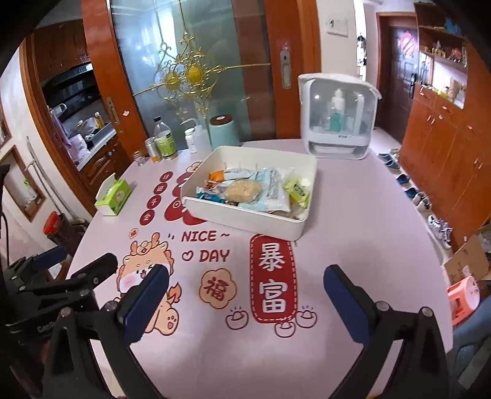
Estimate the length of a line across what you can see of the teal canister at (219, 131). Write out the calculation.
True size ≈ 10.5 cm
Edges: (208, 133), (236, 129)
Size in pixels = √((236 - 208)² + (133 - 129)²) = 28 px
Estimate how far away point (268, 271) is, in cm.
37.6
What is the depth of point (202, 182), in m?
0.54
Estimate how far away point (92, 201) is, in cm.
110.5
